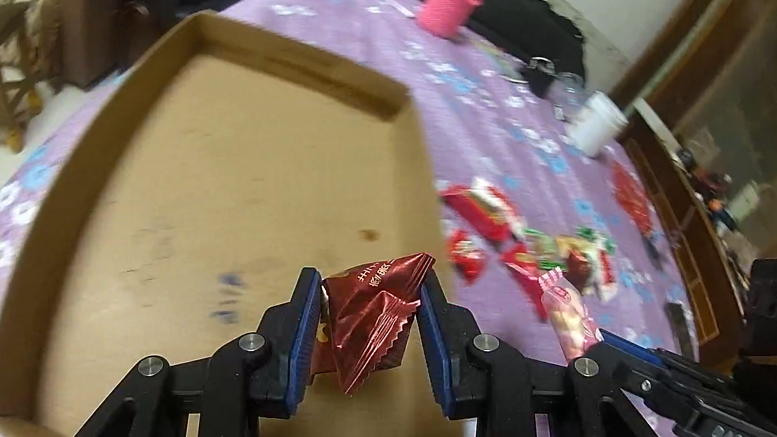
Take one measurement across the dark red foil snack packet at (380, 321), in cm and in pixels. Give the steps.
Physical size ≈ 2.9 cm
Edges: (327, 303), (409, 331)
Apparent size = √((409 - 327)² + (331 - 303)²) = 87 px
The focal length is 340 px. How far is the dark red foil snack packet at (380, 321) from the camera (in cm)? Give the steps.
Depth = focal length × physical size / apparent size = 340 × 2.9 / 87 = 11.3 cm
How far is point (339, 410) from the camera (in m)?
0.145
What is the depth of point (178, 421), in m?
0.062
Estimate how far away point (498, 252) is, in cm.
27.7
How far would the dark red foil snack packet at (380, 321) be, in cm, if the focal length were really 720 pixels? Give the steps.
Depth = focal length × physical size / apparent size = 720 × 2.9 / 87 = 24.0 cm
